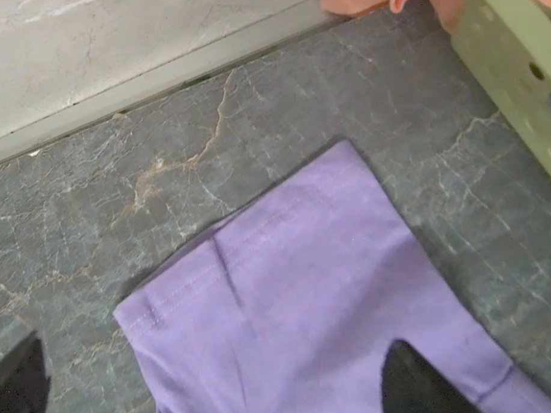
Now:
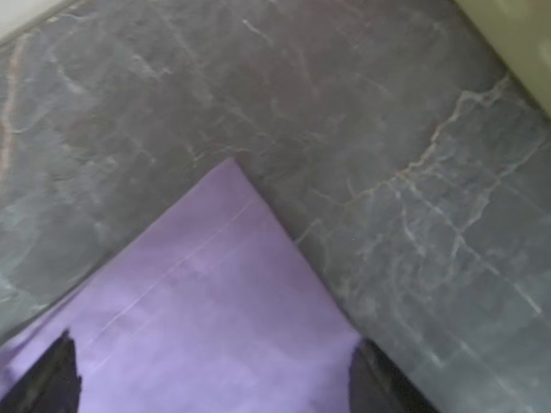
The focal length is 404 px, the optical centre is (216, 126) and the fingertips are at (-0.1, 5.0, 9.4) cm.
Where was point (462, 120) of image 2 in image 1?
[473, 131]
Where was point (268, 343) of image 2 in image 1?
[361, 234]
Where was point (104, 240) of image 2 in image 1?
[271, 176]
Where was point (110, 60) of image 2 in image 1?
[282, 86]
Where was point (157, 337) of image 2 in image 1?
[300, 226]
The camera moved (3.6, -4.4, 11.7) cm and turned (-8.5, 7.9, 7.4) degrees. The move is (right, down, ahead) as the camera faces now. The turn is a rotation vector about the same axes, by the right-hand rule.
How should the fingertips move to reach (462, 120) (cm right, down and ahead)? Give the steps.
Match in image 1: (473, 131)
Lens distortion: small
With the camera's turn undone = (473, 131) rotated by (8.5, -7.9, -7.4) degrees = (399, 45)
Disparity in y = 45 − 120 = -75 px
Pixels from centre = 45 − 126 = -81 px
Depth = (focal length × move down − pixels from centre × move ahead) / disparity = (404 × (-4.4) − (-81) × 11.7) / (-75) = (-1777.6 − (-947.7)) / (-75) = -829.9 / (-75) = 11.1 cm
Right of the camera = (x − centre x) × depth / focal length = (462 − 216) × 11.1 / 404 = 6.8 cm
Down from the camera = (y − centre y) × depth / focal length = (120 − 126) × 11.1 / 404 = -0.2 cm
From the fingertips = (right, down, depth) − fingertips = (6.8, -0.2, 11.1) − (-0.1, 5.0, 9.4) = (6.9, -5.2, 1.7) cm
Is that point where the fingertips would close? no
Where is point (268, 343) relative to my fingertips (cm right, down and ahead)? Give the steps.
Match in image 1: (361, 234)
Lens distortion: small
With the camera's turn undone = (361, 234) rotated by (8.5, -7.9, -7.4) degrees = (306, 154)
Disparity in y = 154 − 343 = -189 px
Pixels from centre = 154 − 126 = 28 px
Depth = (focal length × move down − pixels from centre × move ahead) / disparity = (404 × (-4.4) − 28 × 11.7) / (-189) = (-1777.6 − 327.6) / (-189) = -2105.2 / (-189) = 11.1 cm
Right of the camera ≈ 1.5 cm
Down from the camera ≈ 5.5 cm
From the fingertips = (right, down, depth) − fingertips = (1.5, 5.5, 11.1) − (-0.1, 5.0, 9.4) = (1.6, 0.5, 1.7) cm
Is that point where the fingertips would close? maybe
